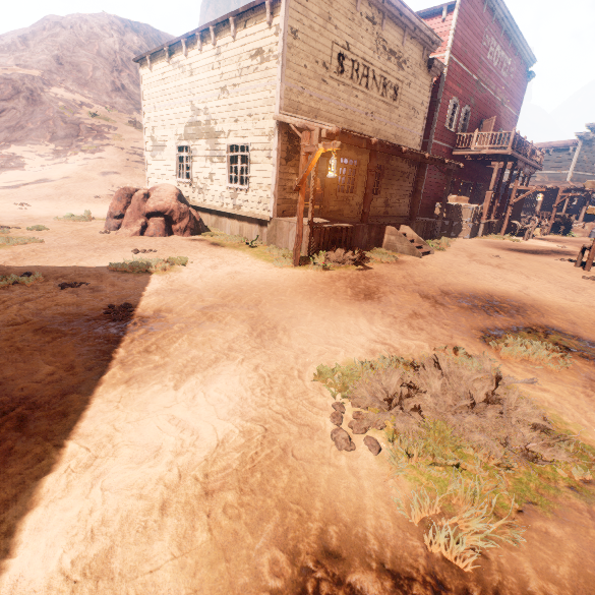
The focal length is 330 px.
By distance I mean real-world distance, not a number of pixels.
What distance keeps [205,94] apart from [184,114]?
179 cm

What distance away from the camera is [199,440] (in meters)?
2.78

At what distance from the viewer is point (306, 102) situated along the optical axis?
1066 cm

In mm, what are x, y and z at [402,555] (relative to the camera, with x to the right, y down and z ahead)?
(647, 1598, 2039)

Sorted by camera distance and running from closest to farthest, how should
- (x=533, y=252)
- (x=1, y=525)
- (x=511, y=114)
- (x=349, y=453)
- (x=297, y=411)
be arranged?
(x=1, y=525)
(x=349, y=453)
(x=297, y=411)
(x=533, y=252)
(x=511, y=114)

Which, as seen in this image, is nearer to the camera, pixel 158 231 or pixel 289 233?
pixel 289 233

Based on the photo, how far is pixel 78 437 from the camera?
2.69m

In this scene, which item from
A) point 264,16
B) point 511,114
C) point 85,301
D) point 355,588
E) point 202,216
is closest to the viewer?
point 355,588

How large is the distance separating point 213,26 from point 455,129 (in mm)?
15013

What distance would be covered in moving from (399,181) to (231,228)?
9.03 m

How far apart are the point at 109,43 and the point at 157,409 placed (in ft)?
201

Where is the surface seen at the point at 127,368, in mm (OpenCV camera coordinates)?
(-1966, 824, 3753)

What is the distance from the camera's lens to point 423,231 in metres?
15.7

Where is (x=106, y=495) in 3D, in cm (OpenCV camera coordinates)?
(-131, 136, 222)

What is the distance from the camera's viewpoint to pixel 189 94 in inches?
514

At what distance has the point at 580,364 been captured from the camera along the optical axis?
4831mm

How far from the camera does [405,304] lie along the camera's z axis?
679 centimetres

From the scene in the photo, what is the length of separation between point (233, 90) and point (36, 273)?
8799 millimetres

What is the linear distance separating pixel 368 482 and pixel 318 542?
2.00 feet

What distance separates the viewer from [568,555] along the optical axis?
210 cm

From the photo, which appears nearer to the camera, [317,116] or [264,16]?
[264,16]

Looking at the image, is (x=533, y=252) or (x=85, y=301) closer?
(x=85, y=301)

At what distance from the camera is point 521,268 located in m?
11.5
